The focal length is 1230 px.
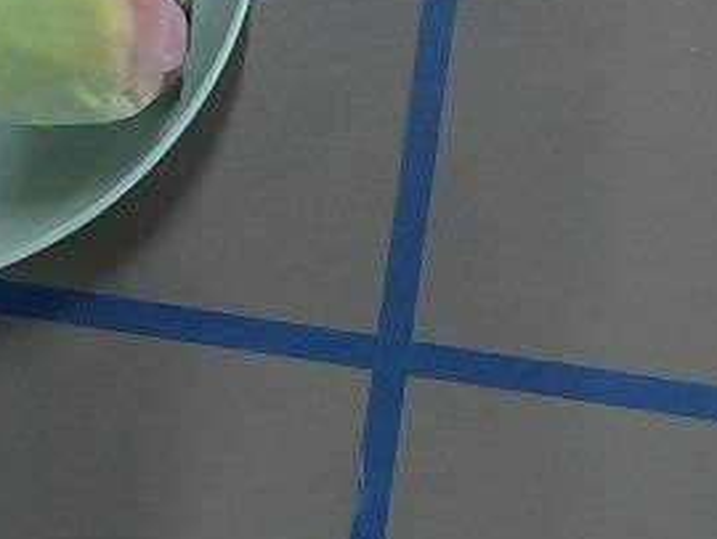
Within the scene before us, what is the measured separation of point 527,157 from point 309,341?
0.09 m

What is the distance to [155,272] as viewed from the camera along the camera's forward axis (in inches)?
14.08

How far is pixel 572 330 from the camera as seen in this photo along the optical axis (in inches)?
14.63

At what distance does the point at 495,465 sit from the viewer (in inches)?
14.39

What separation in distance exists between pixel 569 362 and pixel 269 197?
0.10 metres

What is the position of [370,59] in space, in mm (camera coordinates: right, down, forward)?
(3, -63, 370)

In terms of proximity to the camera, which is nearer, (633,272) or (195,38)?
(195,38)

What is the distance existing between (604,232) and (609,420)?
0.182ft

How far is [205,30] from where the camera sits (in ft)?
1.12

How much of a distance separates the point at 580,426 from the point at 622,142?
3.37 inches

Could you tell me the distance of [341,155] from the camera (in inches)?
14.45

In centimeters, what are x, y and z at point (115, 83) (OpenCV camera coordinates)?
(-6.2, -4.7, 30.6)

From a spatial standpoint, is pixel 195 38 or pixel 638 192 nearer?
pixel 195 38

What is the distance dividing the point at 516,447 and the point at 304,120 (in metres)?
0.11

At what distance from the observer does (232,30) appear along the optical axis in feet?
1.10

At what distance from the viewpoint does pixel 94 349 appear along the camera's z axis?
1.161 ft

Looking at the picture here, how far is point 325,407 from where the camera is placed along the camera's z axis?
0.36 m

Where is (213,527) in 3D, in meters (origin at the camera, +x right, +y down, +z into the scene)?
(-0.042, 0.074, 0.354)

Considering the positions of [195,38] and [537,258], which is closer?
[195,38]

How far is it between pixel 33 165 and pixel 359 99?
0.10 m

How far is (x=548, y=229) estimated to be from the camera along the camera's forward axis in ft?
1.22
